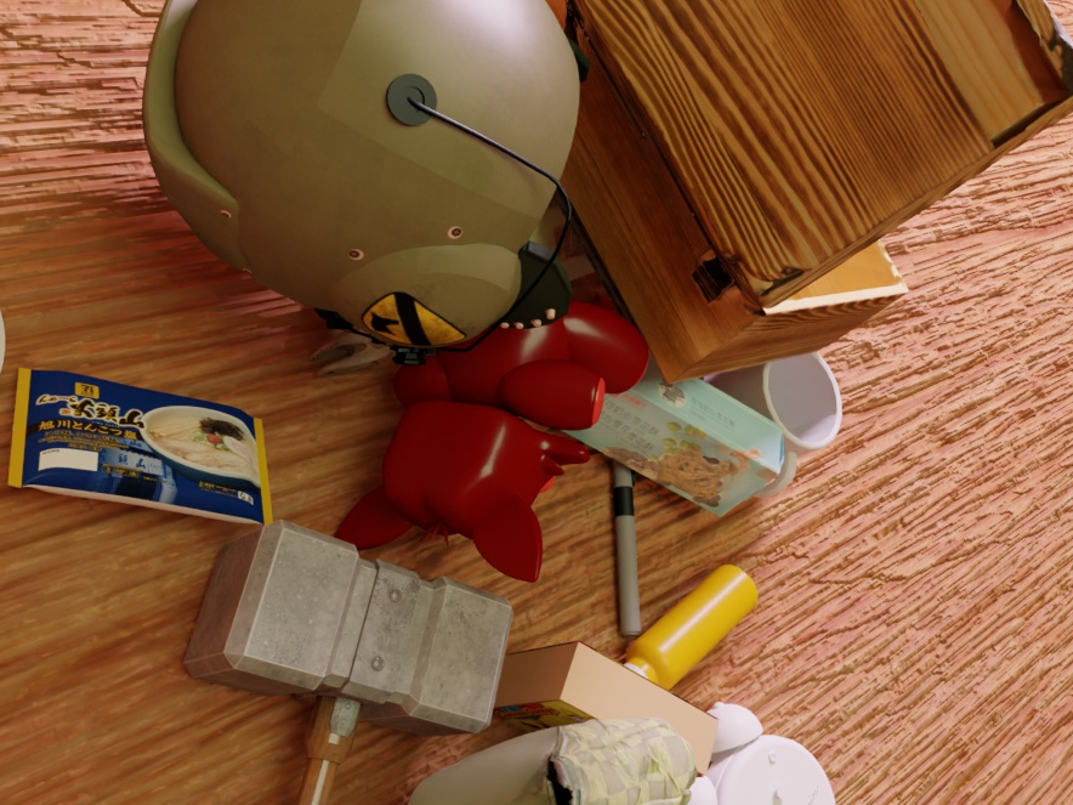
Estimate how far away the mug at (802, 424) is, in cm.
92.4
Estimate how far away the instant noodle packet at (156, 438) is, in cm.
62.2
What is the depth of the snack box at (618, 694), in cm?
74.9
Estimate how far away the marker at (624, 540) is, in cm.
84.6
